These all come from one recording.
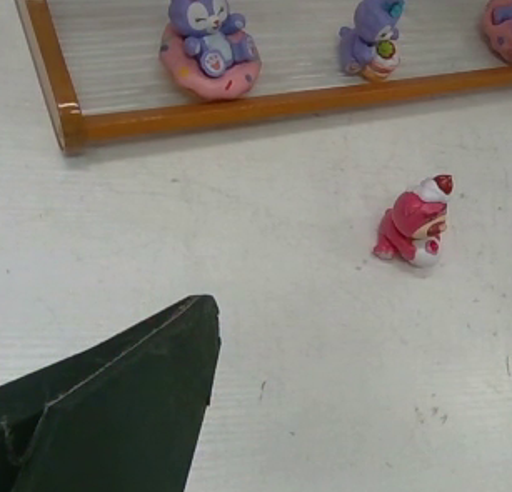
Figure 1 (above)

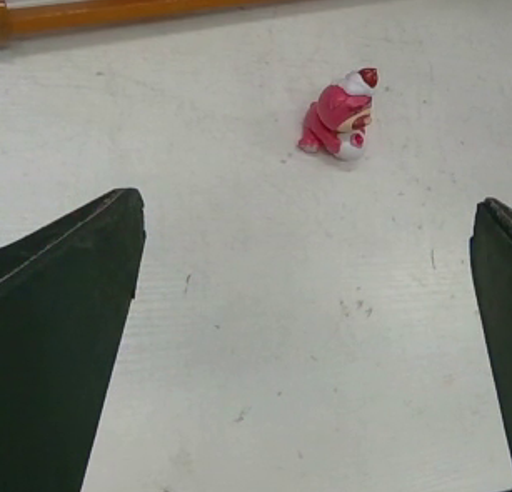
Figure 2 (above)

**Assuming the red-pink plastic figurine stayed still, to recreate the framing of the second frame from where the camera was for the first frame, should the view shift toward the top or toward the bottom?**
Toward the bottom

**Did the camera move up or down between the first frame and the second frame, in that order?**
Down

